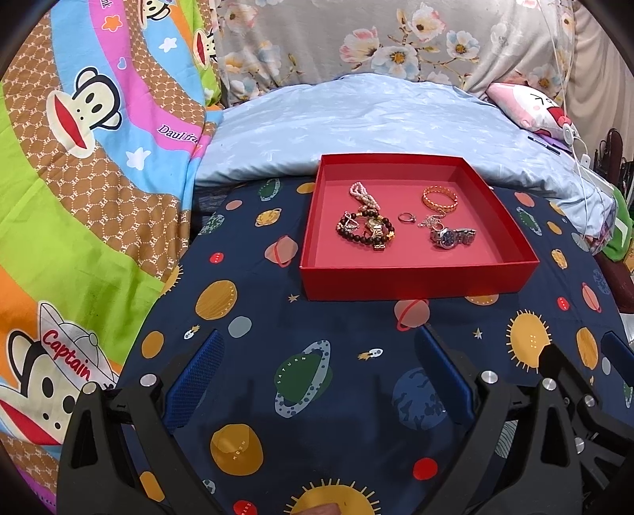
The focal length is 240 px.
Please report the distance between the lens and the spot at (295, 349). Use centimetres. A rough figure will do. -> 20
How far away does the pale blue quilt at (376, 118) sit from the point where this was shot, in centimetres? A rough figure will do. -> 53
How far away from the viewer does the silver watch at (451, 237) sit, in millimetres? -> 258
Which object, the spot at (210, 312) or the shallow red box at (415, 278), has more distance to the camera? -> spot at (210, 312)
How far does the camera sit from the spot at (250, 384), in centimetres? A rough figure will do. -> 18
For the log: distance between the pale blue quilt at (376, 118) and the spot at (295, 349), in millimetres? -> 564
